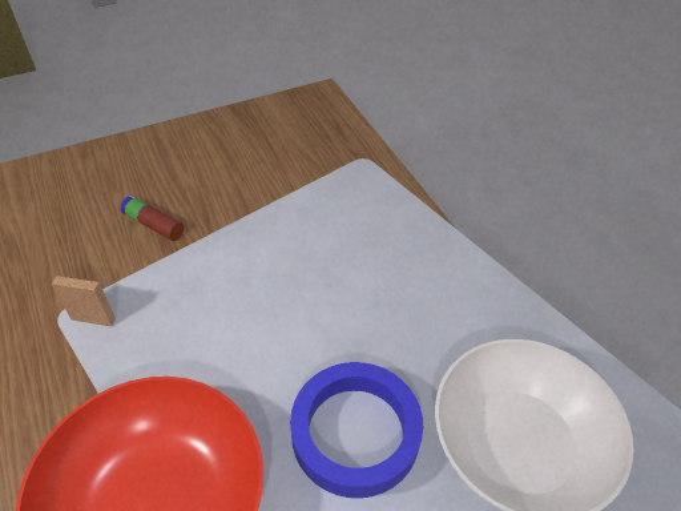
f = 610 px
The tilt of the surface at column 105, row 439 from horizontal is 37°.
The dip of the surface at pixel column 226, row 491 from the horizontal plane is 30°.
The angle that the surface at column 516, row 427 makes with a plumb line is 90°.
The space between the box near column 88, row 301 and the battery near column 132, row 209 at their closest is 9.8 cm.
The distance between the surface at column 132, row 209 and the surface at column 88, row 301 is 13.3 cm.
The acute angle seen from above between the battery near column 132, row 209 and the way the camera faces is 58°.
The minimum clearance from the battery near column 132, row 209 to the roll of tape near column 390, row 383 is 22.2 cm.
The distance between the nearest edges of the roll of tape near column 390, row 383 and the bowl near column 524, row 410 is 1.3 cm.
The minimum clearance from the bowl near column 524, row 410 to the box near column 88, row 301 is 29.5 cm.
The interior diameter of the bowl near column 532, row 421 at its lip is 14.0 cm.
